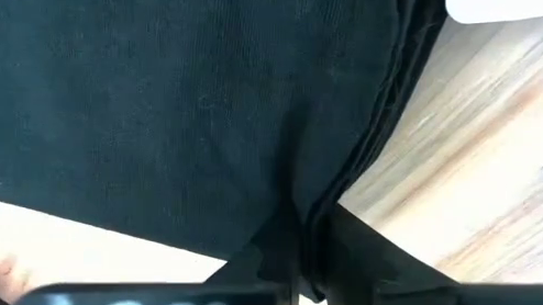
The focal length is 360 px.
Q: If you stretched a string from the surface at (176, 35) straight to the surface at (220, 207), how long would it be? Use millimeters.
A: About 50 millimeters
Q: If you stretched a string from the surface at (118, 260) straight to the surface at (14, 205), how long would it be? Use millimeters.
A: About 38 millimeters
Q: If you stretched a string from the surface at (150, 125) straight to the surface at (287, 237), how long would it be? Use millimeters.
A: About 52 millimeters
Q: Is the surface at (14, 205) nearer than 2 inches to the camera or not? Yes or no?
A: No
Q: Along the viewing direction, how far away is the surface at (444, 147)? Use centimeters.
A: About 8.9 centimeters
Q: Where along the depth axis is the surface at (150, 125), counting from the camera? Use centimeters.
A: About 10.2 centimeters
